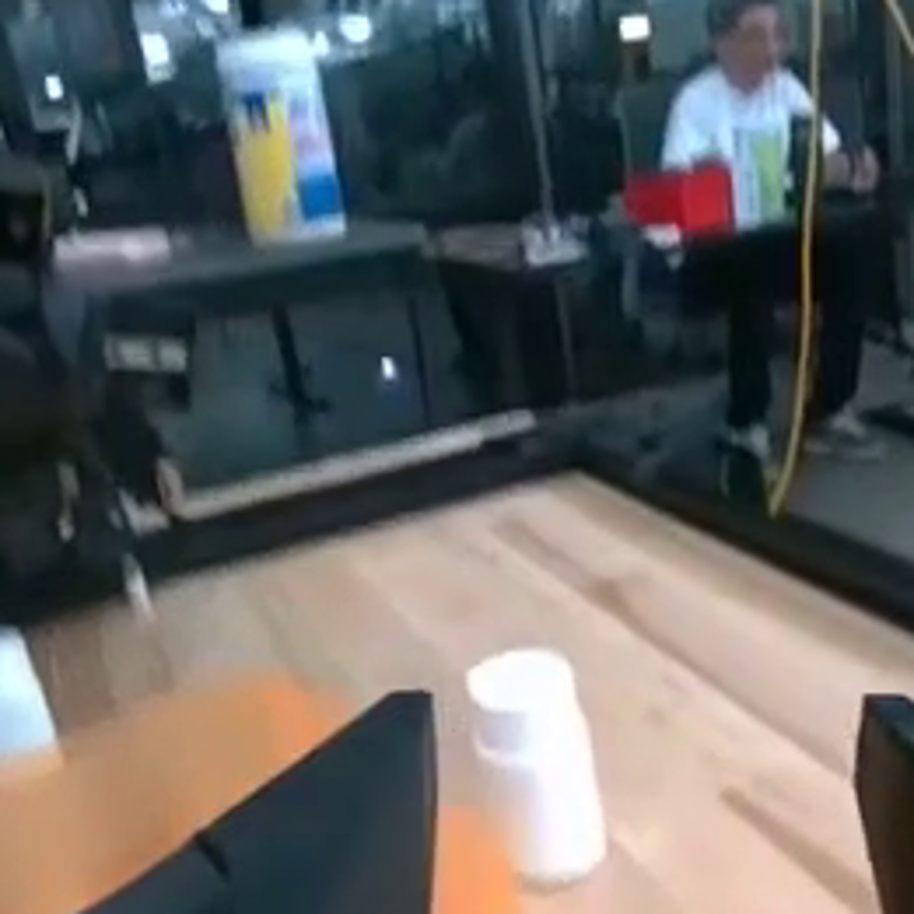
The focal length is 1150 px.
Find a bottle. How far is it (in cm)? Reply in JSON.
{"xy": [537, 761], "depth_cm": 37.3}
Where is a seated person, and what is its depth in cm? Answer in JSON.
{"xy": [747, 127], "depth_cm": 299.8}
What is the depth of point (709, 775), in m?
0.438
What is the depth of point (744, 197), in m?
3.045
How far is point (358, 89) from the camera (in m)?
3.410
